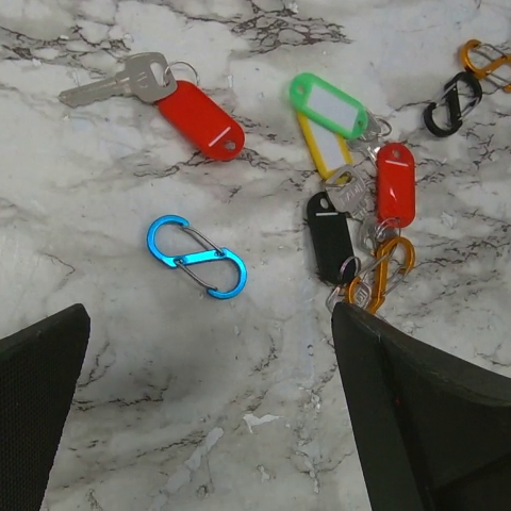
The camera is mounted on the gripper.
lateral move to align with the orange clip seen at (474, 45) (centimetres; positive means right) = +15.9
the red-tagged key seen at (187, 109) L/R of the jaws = left
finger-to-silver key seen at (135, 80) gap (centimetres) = 11.8
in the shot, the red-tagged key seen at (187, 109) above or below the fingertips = above
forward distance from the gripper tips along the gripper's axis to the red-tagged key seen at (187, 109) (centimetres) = 9.9
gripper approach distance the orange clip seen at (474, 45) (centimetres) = 18.3
